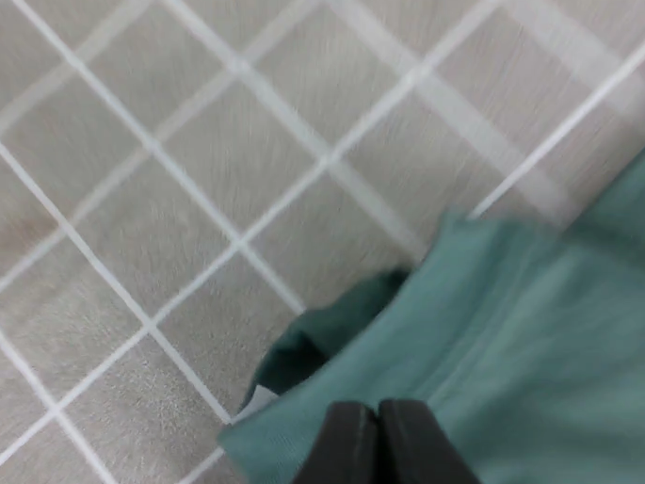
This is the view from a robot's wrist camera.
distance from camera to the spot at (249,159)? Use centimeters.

Roughly 31.2 centimeters from the viewpoint.

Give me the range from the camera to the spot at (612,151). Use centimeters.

It's 28.2 centimeters away.

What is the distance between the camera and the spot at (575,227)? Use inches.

It's roughly 10.8 inches from the lens.

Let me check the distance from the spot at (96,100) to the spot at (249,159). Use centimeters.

About 7.1 centimeters.

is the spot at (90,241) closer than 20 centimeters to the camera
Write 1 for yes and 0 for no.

0

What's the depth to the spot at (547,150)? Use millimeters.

That's 287 millimeters.

